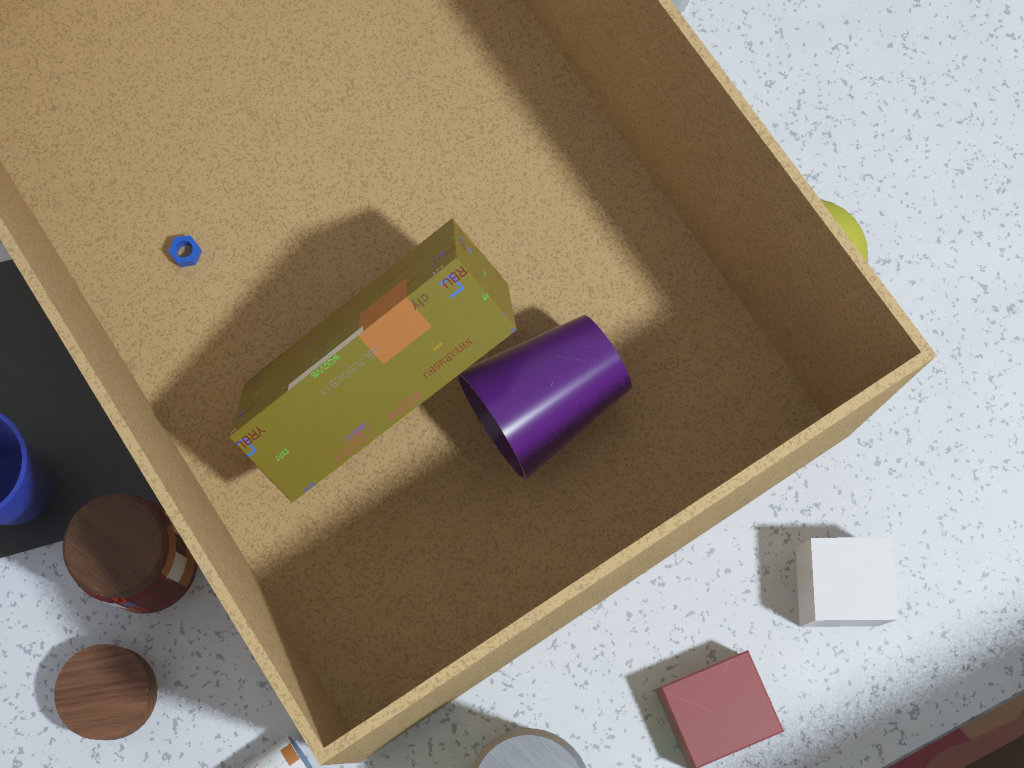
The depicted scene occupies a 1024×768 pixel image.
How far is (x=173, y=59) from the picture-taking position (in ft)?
3.607

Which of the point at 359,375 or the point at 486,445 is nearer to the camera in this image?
the point at 359,375

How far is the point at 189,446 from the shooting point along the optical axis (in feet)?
3.378

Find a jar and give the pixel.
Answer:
[128, 554]

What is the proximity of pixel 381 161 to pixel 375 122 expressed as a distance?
3.1cm

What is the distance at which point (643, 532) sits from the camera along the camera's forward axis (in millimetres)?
1017

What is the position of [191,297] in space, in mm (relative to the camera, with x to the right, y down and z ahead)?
(-227, -61, 1056)

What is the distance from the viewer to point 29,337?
104.9 centimetres

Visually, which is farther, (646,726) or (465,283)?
(646,726)

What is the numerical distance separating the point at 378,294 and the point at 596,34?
236 millimetres

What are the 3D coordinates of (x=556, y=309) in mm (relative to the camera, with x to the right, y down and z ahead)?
(32, -53, 1055)

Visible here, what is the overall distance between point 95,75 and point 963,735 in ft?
3.639

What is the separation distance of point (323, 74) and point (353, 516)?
330mm

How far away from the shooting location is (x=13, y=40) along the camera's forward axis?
1103 mm

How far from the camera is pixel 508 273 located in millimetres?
1061

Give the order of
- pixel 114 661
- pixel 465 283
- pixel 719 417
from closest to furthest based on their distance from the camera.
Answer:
pixel 465 283, pixel 114 661, pixel 719 417

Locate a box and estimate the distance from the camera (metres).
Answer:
(373,361), 0.914 metres

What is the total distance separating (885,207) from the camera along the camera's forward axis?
1078 millimetres

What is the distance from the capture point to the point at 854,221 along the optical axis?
1.011 metres
